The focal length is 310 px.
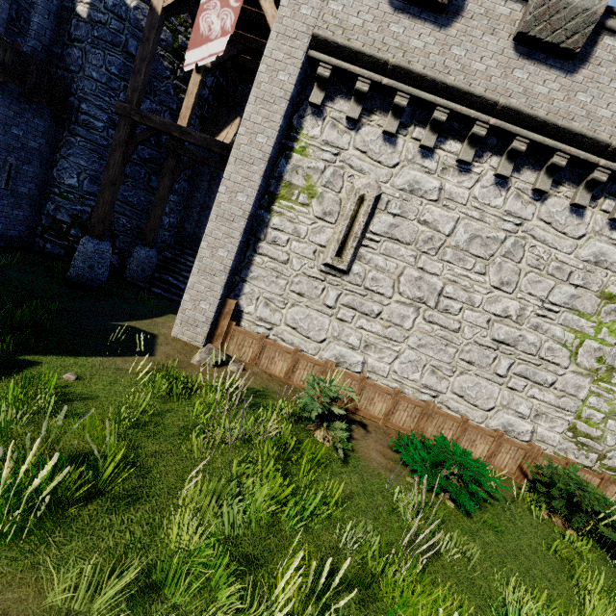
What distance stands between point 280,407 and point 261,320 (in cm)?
265

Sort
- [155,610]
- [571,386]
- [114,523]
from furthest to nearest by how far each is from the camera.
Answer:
[571,386]
[114,523]
[155,610]

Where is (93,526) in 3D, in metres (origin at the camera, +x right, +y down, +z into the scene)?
(-2.22, 2.26, 3.19)

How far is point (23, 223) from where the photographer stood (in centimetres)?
1065

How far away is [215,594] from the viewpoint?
2807 mm

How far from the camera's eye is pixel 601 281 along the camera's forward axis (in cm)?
786

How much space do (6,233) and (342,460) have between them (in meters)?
12.7

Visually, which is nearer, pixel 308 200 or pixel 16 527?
pixel 16 527

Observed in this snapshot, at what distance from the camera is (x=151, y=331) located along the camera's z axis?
8258 mm

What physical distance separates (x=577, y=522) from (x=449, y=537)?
398cm

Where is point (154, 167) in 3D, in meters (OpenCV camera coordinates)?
(-6.02, -5.49, 12.07)

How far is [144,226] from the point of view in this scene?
12.6 m

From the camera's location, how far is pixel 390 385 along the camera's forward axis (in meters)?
8.68

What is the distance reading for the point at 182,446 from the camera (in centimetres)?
473

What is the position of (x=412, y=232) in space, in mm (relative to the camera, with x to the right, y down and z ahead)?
(2747, -1987, 8102)

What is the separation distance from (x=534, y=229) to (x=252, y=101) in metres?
7.77

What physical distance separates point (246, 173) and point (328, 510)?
7467 millimetres

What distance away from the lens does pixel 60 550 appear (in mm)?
2883

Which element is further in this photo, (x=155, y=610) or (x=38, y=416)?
(x=38, y=416)

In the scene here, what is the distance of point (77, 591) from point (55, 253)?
12.2m

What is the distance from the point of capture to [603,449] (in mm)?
8359

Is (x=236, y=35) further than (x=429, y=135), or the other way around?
(x=236, y=35)

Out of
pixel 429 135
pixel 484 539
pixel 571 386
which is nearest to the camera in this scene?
pixel 484 539
